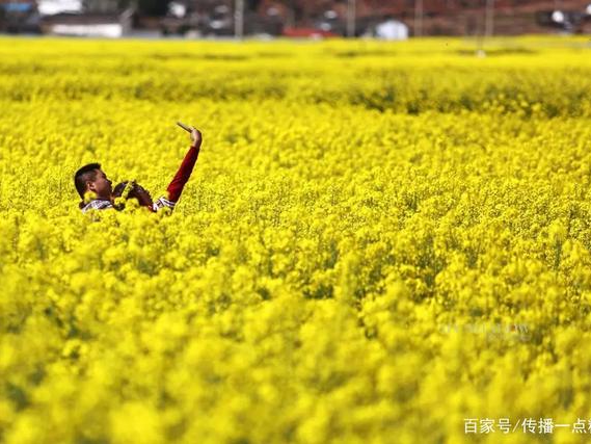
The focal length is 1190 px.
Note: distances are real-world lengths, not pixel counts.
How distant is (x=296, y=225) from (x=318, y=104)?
40.3ft

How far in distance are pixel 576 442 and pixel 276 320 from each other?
165 centimetres

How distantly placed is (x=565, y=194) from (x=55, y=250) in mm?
5496

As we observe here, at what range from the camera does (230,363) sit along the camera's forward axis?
496 cm

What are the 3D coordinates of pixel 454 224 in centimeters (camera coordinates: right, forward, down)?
(126, 940, 2)

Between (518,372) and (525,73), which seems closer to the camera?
(518,372)

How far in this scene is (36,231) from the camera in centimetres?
746

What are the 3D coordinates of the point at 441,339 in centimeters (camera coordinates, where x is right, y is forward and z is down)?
(72, 583, 58)

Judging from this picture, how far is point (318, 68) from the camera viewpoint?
95.0 ft

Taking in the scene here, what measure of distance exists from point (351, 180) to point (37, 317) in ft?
20.2

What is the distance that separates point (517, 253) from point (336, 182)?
401 cm

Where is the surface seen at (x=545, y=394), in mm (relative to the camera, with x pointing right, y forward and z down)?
(1052, 4982, 725)

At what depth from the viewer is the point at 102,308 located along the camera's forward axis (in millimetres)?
6072

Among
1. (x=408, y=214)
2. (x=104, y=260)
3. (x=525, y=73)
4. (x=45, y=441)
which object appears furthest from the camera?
(x=525, y=73)

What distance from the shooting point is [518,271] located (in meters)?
7.15

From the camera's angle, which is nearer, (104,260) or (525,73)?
(104,260)

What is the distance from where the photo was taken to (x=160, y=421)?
4.17m

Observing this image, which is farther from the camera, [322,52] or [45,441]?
[322,52]

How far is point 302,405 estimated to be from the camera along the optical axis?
175 inches

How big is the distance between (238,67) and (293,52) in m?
15.2

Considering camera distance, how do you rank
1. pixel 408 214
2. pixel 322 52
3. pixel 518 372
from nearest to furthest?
pixel 518 372 → pixel 408 214 → pixel 322 52

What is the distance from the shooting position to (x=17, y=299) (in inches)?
245

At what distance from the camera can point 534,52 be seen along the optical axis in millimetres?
47854
